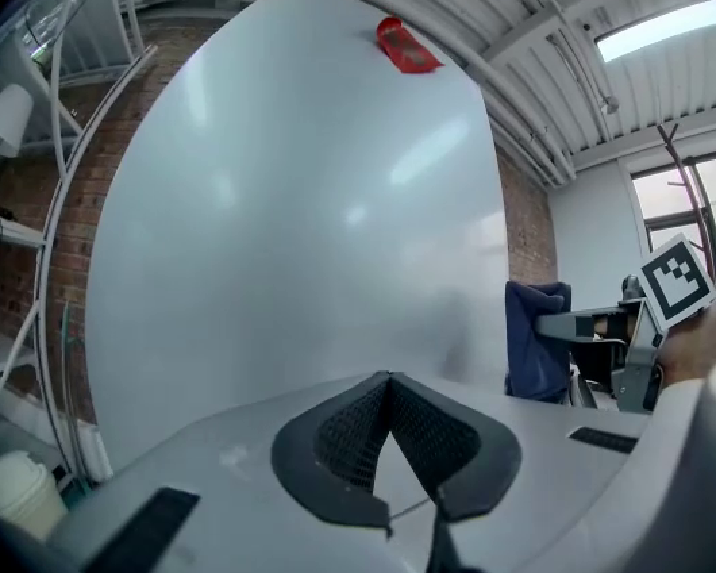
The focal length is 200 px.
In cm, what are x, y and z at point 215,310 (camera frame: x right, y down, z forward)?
(-10.2, 1.8, 13.4)

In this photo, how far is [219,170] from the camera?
134mm

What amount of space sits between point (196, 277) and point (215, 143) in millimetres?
109

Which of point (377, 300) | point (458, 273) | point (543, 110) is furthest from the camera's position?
point (543, 110)

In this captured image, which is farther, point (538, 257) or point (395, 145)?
point (538, 257)

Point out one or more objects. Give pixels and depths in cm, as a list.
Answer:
- fridge (301, 226): 16.1 cm
- cloth (538, 342): 18.0 cm

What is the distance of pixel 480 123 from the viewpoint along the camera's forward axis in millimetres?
301

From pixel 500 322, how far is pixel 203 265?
0.38 metres

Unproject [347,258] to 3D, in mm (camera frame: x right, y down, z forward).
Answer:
(-9, -24, 176)

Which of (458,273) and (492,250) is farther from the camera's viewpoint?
(492,250)

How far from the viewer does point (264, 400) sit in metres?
0.15

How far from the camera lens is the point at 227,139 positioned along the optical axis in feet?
0.44

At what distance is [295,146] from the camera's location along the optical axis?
0.16 meters

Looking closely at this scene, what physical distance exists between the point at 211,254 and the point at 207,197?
4.4 cm

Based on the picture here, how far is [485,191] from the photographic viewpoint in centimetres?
27.9

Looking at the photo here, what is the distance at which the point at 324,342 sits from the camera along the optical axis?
165mm

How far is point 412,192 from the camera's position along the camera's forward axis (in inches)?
8.22

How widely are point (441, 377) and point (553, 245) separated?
9.538 feet
